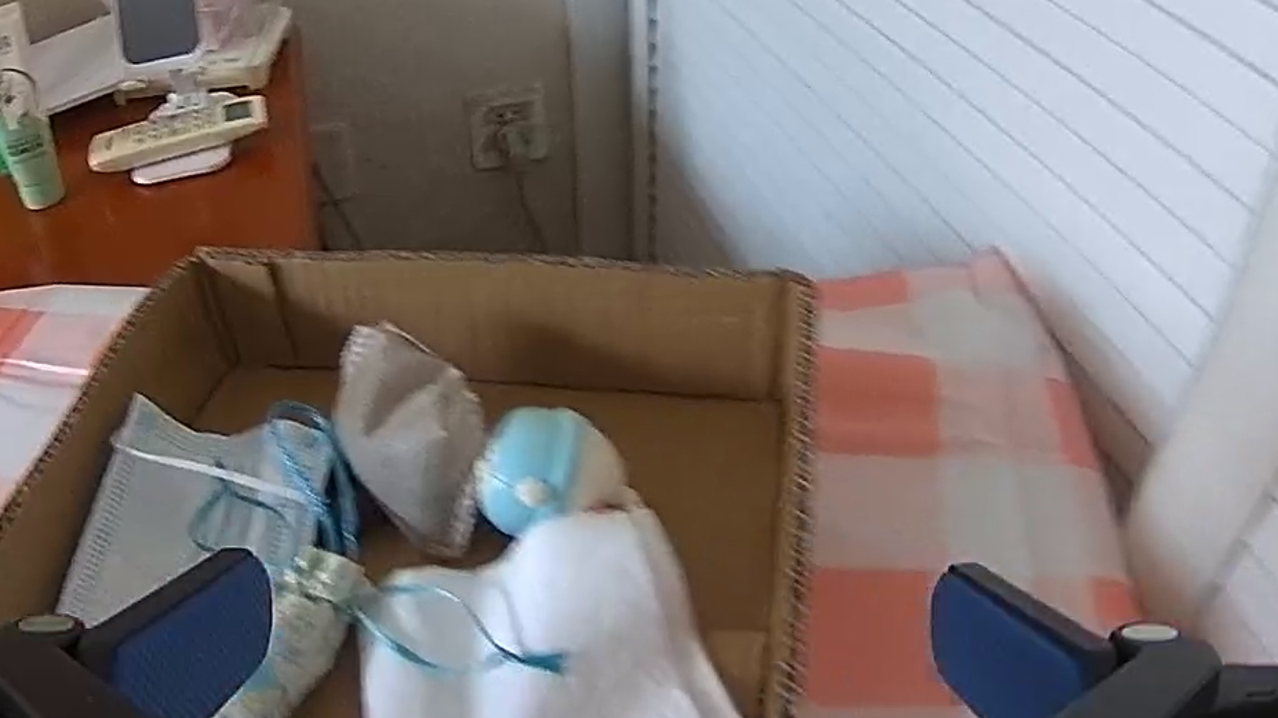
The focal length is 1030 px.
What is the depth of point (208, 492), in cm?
35.7
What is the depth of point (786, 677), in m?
0.241
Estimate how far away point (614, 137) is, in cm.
109.8
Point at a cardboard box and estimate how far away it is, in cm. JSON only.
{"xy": [690, 368], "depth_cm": 40.3}
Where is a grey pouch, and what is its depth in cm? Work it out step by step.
Position in the image: (406, 412)
Edges: (396, 525), (418, 343)
Size in pixels = sqrt((418 - 396)^2 + (525 - 343)^2) = 183 px
Physical size ≈ 6.5 cm
Depth = focal length * physical size / size in pixels = 1030 * 6.5 / 183 = 36.6 cm
